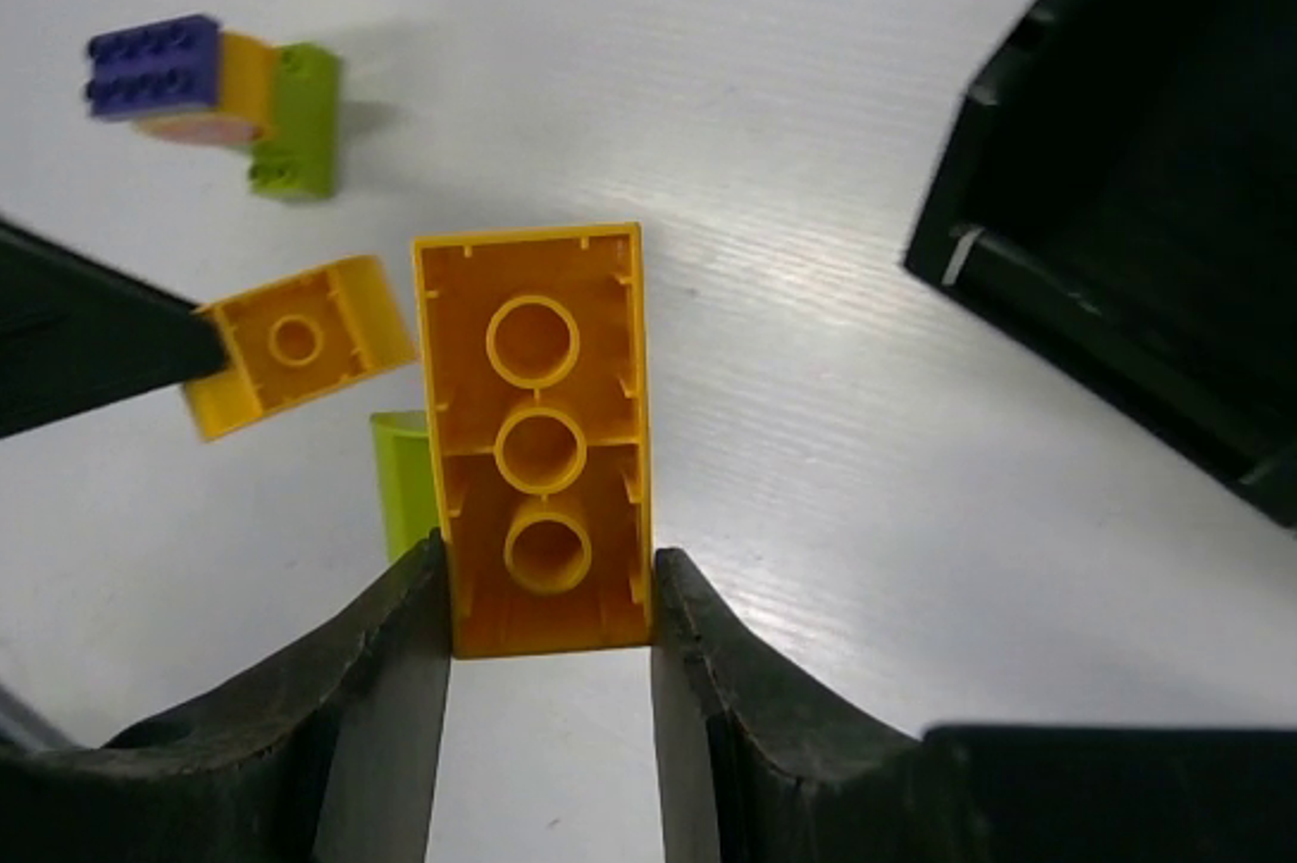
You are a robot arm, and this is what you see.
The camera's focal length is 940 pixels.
Query: Considering only the image's vertical axis, to reach the small lego located at [528, 313], which way does the lime green brick located at [294, 163] need to move?
Result: down
Query: Quick one: the small lego located at [528, 313] narrower than 70 millimetres? (yes/no)
Result: Yes
Query: Which way along the image's horizontal axis does the lime green brick located at [294, 163] need to go to meet the small lego located at [528, 313]? Reply with left or right.
Result: right
Query: Seen from the camera, does the lime green brick located at [294, 163] have to move closer or farther to get over to the small lego located at [528, 313]?
Result: closer
